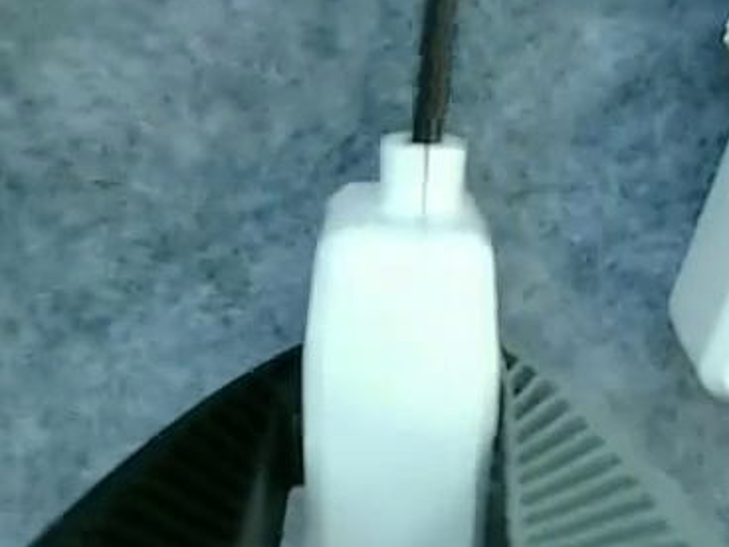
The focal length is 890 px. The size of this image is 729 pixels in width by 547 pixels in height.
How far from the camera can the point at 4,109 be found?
11.8cm

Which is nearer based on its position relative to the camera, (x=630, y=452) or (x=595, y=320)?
(x=630, y=452)

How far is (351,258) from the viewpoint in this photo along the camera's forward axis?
105 millimetres

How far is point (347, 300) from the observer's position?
0.11 meters

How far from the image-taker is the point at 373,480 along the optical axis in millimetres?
110

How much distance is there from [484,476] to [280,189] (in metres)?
0.04

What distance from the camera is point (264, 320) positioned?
0.13 meters

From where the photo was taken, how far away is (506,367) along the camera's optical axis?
4.74 inches

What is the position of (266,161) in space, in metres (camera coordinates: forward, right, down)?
(0.117, -0.013, -0.015)

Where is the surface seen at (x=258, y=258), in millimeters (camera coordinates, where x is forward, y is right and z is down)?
(123, -15, -2)

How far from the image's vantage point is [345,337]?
10.6 cm

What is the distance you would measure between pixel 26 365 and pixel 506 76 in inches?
3.21

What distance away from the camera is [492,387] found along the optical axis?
4.24 inches

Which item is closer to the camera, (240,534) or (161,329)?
(240,534)

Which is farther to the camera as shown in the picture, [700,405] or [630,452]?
[700,405]

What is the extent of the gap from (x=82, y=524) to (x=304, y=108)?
55 millimetres

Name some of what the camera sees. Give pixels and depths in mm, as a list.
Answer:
- white plug (401, 405): 107 mm

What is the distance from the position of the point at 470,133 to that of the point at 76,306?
6.1 cm
